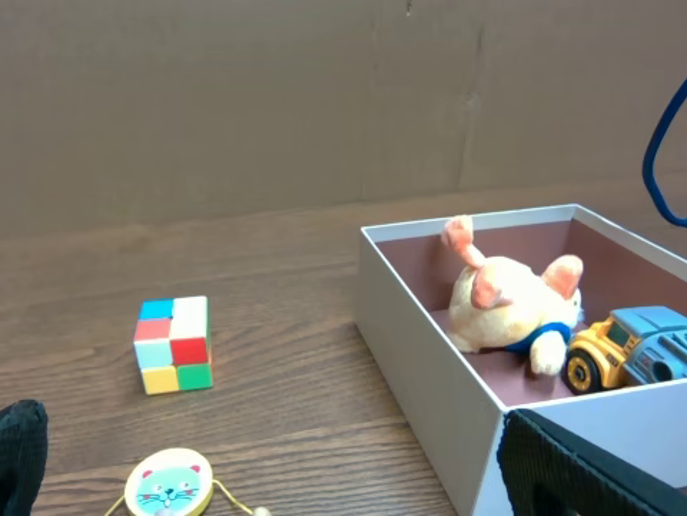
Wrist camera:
You're trying to reach the box near (661,424). Move left or right?
Options: left | right
right
Please check if the fingers are aligned to the cube near (171,338) within 5 cm.
Options: Yes | No
No
Robot self-check: advance 14 cm in gripper direction; still short of the cube near (171,338)?
Options: No | Yes
Yes
How far to go forward till I'm level with the box near (661,424)?
Options: 20 cm | 9 cm | 4 cm
9 cm
up or down, end-effector frame, gripper line to the box near (661,424), how far
Options: down: 10 cm | up: 10 cm
down: 10 cm
